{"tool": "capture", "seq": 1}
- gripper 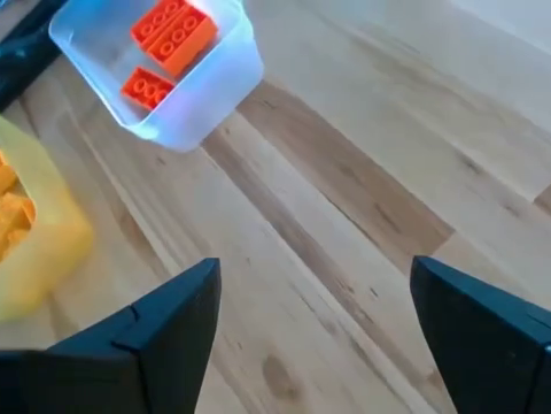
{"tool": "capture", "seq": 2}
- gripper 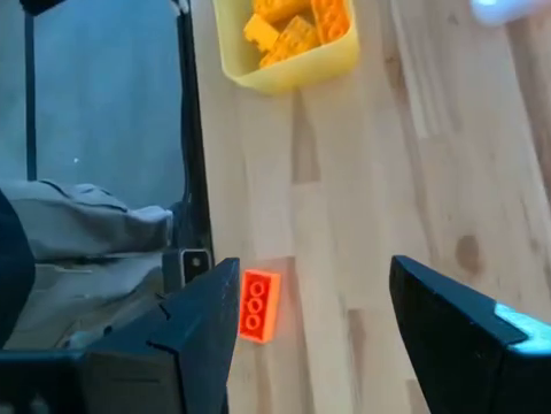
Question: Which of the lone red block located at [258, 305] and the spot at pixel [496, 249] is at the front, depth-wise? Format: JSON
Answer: {"estimate": "spot at pixel [496, 249]"}

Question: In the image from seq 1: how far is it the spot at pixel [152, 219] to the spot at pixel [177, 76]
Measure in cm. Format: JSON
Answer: {"estimate_cm": 14.0}

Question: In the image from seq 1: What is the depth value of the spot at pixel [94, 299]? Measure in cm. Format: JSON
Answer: {"estimate_cm": 32.0}

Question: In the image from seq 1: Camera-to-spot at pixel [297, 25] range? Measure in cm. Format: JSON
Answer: {"estimate_cm": 33.5}

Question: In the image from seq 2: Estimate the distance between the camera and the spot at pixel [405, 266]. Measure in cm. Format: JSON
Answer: {"estimate_cm": 9.6}

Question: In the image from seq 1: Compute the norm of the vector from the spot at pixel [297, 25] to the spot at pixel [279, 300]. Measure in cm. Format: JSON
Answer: {"estimate_cm": 24.1}

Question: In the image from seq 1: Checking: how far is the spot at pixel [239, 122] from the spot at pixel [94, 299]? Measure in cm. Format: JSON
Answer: {"estimate_cm": 19.6}

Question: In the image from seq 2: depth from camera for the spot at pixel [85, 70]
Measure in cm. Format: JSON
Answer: {"estimate_cm": 173.6}

